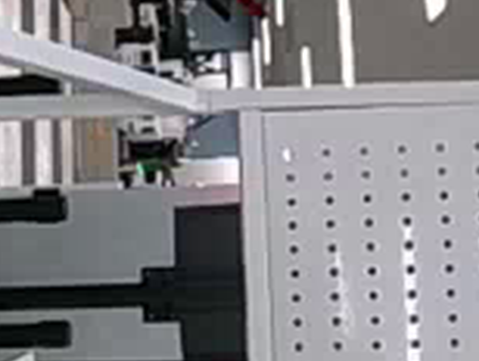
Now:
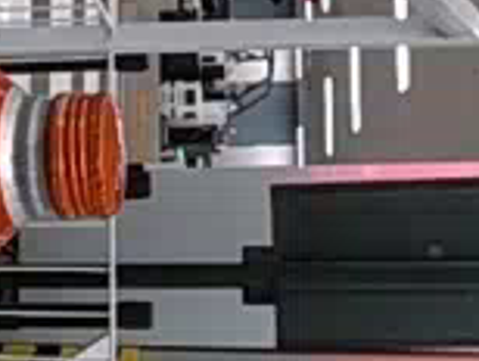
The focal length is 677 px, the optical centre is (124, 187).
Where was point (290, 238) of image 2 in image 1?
[194, 257]
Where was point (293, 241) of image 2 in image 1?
[197, 260]
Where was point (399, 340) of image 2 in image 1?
hidden
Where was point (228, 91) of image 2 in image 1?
hidden
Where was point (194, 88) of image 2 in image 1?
hidden
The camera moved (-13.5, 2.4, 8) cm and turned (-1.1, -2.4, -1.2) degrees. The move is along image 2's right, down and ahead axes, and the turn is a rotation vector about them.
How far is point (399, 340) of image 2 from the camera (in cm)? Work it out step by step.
Same point in image 1: hidden, so can't triangulate
Depth by eye: about 128.3 cm
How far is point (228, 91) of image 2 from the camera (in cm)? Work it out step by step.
Same point in image 1: hidden, so can't triangulate
Depth by eye: about 817.0 cm
